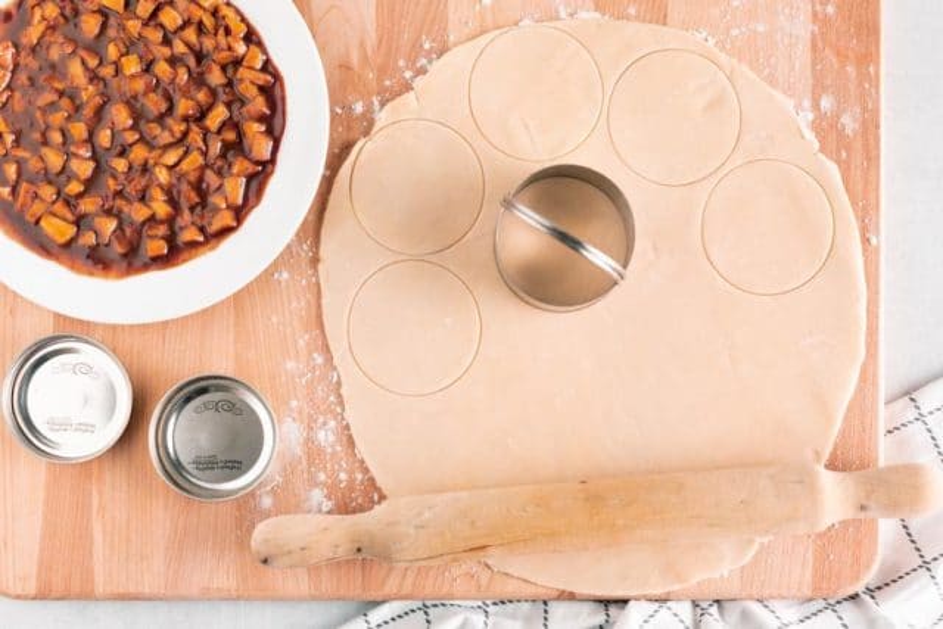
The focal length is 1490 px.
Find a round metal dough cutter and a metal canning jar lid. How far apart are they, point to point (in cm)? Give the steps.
Round metal dough cutter: at (565, 237), depth ≈ 78.5 cm
Metal canning jar lid: at (212, 438), depth ≈ 84.4 cm
Gap across the image ≈ 22.5 cm
Depth gap = 84.4 − 78.5 = 5.9 cm
Total distance = √(gap across the image² + depth gap²) = √(22.5² + 5.9²) = 23.3 cm
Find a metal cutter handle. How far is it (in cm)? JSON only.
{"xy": [565, 237], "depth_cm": 78.5}
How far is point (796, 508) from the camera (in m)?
0.803
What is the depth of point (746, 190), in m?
0.851
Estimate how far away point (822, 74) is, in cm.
86.3
